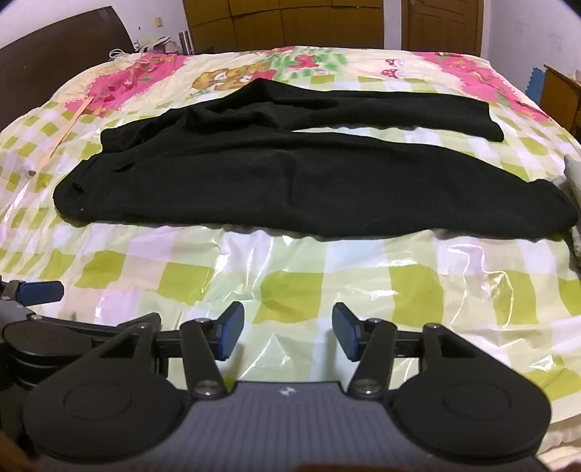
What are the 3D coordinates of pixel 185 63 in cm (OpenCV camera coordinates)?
(-46.2, -84.4, 100.3)

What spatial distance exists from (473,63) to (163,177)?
131.1 cm

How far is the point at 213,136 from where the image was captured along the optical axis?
1.355ft

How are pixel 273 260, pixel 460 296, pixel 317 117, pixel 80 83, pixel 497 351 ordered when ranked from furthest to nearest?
pixel 80 83 → pixel 317 117 → pixel 273 260 → pixel 460 296 → pixel 497 351

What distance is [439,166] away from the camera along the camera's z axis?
0.30m

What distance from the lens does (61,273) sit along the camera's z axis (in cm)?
27.2

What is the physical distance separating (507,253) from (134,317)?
0.38 meters

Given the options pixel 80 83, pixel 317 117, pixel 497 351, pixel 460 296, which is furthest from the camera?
pixel 80 83

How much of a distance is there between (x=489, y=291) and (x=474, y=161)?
0.20m

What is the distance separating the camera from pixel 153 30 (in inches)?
51.87

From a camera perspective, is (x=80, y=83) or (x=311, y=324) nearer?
(x=311, y=324)

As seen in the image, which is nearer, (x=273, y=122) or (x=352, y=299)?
(x=352, y=299)

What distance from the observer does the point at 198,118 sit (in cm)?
41.7

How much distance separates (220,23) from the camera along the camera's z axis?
164.6cm

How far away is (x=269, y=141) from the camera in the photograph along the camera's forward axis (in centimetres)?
37.5

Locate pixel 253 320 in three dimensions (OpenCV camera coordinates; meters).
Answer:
(-0.026, 0.063, 0.217)

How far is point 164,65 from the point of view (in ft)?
3.26

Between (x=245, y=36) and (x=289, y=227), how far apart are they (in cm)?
224.9

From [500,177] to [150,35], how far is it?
2.07 m

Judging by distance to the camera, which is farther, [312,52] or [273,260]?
[312,52]

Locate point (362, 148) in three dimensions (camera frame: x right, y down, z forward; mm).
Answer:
(106, -129, 341)

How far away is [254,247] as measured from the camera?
27.4 centimetres

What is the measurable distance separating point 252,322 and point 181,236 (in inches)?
5.29
